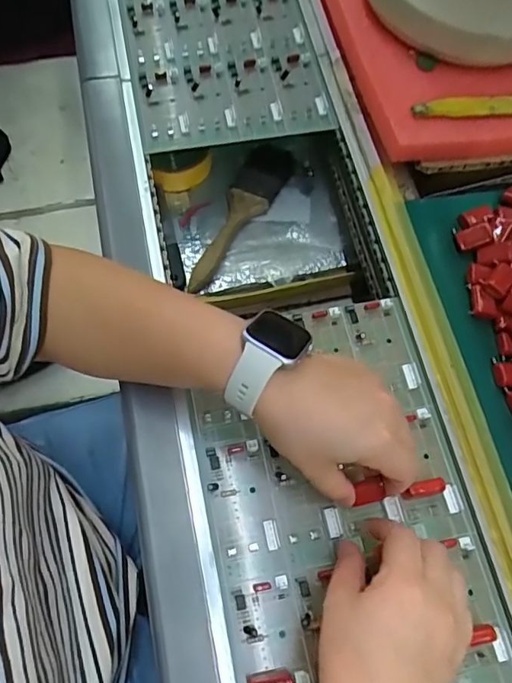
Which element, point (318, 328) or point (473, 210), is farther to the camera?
point (473, 210)

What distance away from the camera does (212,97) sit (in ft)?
1.686

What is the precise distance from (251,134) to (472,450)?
34.9cm

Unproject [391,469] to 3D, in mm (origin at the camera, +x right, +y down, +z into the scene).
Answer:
(82, 78, 315)

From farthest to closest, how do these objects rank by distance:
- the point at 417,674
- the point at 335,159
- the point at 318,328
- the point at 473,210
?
1. the point at 335,159
2. the point at 473,210
3. the point at 318,328
4. the point at 417,674

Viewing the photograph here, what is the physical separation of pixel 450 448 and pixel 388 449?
0.115 metres

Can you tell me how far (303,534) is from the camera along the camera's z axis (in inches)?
14.12

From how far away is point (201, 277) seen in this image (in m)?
0.523

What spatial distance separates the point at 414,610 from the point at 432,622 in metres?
0.011

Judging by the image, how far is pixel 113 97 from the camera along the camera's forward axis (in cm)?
48.7

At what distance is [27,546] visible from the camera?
12.02 inches

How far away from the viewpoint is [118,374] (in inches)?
14.14

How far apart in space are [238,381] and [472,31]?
1.358 feet

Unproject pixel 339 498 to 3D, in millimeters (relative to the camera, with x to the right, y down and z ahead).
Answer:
(55, 104, 338)

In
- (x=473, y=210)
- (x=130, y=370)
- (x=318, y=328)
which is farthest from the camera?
(x=473, y=210)

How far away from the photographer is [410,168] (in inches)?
18.59

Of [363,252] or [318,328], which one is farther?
[363,252]

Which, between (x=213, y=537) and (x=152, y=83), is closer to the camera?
(x=213, y=537)

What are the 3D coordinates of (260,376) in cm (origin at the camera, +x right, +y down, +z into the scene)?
(0.2, 2.0, 29.2)

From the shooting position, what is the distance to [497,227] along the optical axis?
45.5 cm

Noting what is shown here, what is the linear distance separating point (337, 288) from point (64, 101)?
495 mm

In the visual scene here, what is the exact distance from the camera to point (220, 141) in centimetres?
50.6

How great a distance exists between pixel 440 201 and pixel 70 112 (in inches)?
21.10
